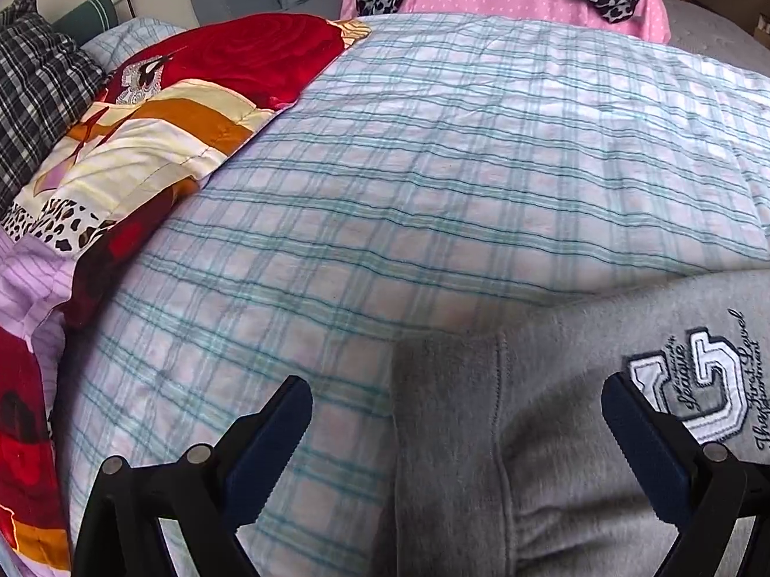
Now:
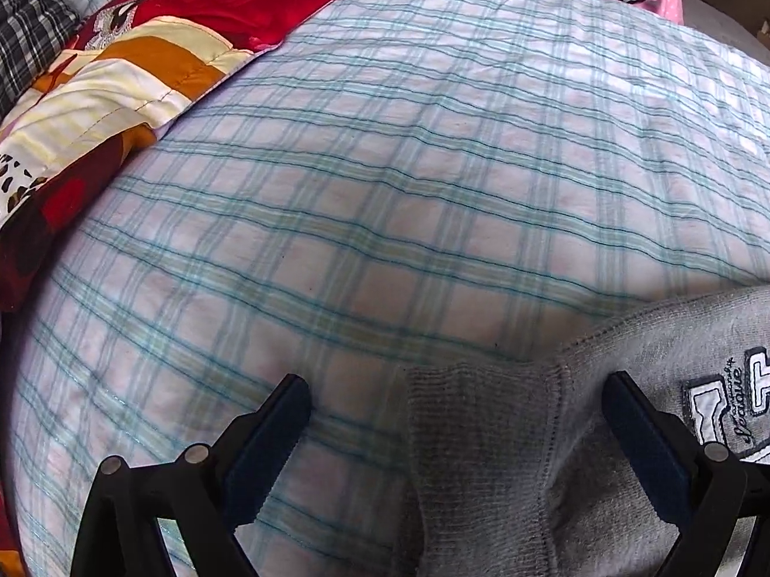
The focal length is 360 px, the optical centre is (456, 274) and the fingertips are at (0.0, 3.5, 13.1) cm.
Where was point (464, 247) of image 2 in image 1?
[447, 264]
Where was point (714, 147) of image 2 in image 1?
[678, 158]
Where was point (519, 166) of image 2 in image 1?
[492, 197]
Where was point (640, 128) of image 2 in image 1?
[604, 151]
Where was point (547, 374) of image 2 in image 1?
[488, 339]
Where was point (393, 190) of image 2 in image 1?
[394, 224]
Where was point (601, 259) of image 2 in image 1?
[556, 264]
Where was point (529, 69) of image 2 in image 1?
[507, 110]
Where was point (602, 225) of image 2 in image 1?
[559, 238]
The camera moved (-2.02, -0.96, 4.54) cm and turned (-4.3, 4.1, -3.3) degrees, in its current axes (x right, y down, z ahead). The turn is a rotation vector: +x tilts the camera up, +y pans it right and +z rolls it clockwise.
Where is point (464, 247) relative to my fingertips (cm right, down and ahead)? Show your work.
Match in image 1: (447, 264)
Lens distortion: small
Without the rotation = (447, 264) rotated by (4.3, -4.1, 3.3) degrees = (422, 236)
Parallax in x = 422 - 464 = -42 px
Pixels from centre = 422 - 456 = -34 px
Depth = (focal length * move right - pixels from centre * move ahead) / parallax = (360 * (-2.02) - (-34) * 4.54) / (-42) = (-727.2 - (-154.36)) / (-42) = -572.84 / (-42) = 13.6 cm
Right of the camera = (x - centre x) * depth / focal length = (464 - 456) * 13.6 / 360 = 0.3 cm
Down from the camera = (y - centre y) * depth / focal length = (247 - 274) * 13.6 / 360 = -1.0 cm
Offset = (right, down, depth) - fingertips = (0.3, -1.0, 13.6) - (0.0, 3.5, 13.1) = (0.3, -4.5, 0.5) cm
Between the fingers? no
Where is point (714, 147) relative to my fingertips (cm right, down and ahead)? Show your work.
Match in image 1: (678, 158)
Lens distortion: too large to triangulate
Depth by eye: about 20.3 cm
Right of the camera: about 19.1 cm
Down from the camera: about -9.4 cm
Offset = (right, down, depth) - fingertips = (19.1, -9.4, 20.3) - (0.0, 3.5, 13.1) = (19.1, -12.9, 7.2) cm
Between the fingers? no
